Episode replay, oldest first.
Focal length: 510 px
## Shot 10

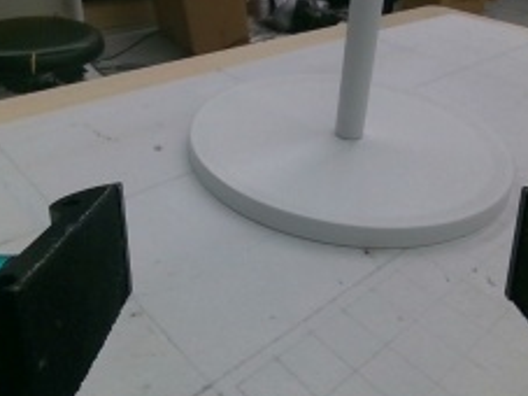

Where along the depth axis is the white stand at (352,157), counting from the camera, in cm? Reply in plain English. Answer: It's roughly 30.3 centimeters from the lens.
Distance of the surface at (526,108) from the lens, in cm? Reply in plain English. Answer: Its depth is about 41.8 centimeters.
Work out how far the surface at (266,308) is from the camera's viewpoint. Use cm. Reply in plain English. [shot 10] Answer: About 21.0 centimeters from the camera.
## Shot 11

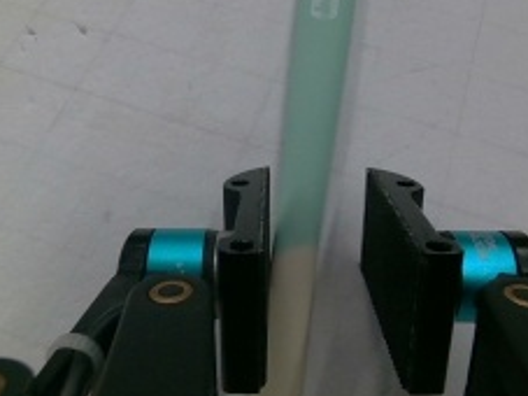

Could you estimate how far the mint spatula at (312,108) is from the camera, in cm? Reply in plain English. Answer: 12.2 centimeters.
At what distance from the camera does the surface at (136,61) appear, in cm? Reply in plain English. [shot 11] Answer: Depth: 13.0 centimeters.
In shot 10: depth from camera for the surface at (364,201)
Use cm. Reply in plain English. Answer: Close to 26.3 centimeters.
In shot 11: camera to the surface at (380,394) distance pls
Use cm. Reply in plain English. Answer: 9.6 centimeters, roughly.
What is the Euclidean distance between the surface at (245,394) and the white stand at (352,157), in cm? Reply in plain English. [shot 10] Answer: Around 16.9 centimeters, point to point.
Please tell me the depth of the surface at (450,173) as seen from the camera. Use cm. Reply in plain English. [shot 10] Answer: Its depth is about 29.2 centimeters.
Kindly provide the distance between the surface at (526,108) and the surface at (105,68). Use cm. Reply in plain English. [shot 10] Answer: They're about 194.8 centimeters apart.
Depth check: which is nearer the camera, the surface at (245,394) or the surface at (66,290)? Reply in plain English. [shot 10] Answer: It looks like the surface at (66,290) is nearer.
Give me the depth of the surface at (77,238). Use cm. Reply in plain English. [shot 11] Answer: 10.9 centimeters.
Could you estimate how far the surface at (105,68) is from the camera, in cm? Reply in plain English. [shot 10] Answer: Maybe 209.2 centimeters.
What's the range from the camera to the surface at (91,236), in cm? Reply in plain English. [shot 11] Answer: Roughly 10.9 centimeters.
